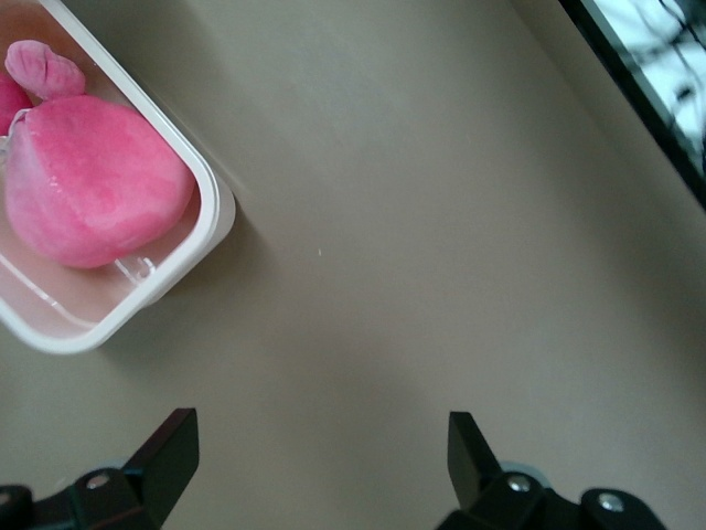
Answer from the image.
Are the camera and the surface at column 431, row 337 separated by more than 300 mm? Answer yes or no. Yes
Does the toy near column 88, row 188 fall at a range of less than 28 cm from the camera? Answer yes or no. No
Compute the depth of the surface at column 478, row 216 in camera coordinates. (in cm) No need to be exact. 50 cm
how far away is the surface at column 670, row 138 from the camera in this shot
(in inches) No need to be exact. 16 in
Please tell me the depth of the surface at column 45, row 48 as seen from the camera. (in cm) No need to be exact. 40 cm
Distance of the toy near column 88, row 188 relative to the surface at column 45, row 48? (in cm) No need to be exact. 14 cm
